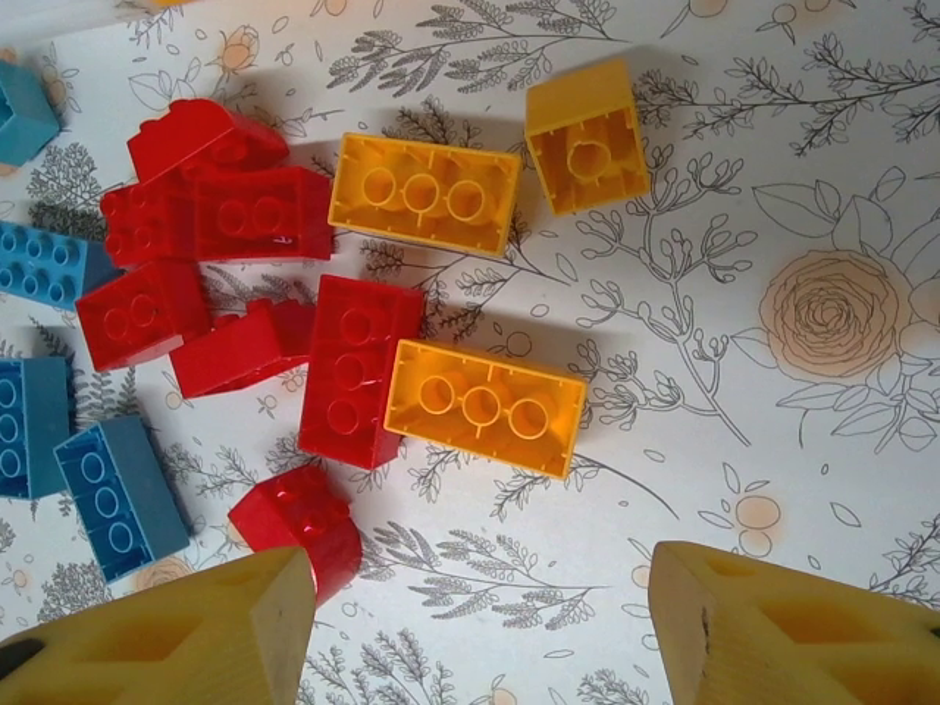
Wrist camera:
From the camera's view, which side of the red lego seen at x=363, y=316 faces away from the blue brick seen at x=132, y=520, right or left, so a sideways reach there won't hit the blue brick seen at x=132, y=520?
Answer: right
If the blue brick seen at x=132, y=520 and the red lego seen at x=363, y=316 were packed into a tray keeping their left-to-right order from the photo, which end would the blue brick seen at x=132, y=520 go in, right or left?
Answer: left
